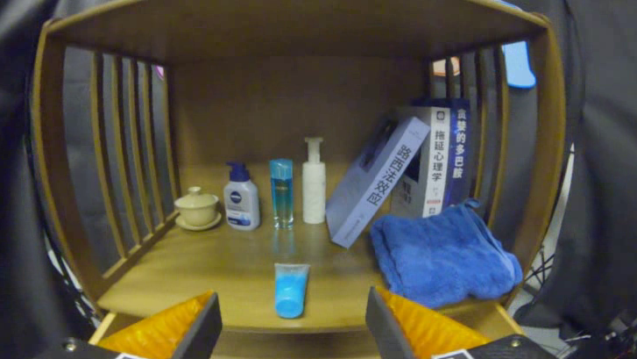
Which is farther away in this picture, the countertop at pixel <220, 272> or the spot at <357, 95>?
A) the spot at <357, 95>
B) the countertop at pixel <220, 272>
A

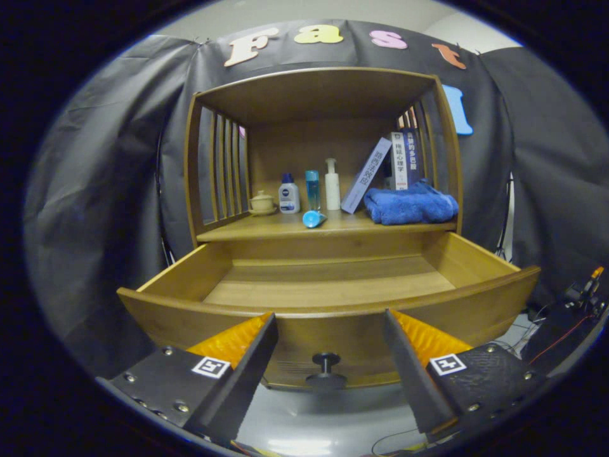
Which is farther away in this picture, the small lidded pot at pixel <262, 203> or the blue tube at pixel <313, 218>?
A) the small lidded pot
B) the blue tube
A

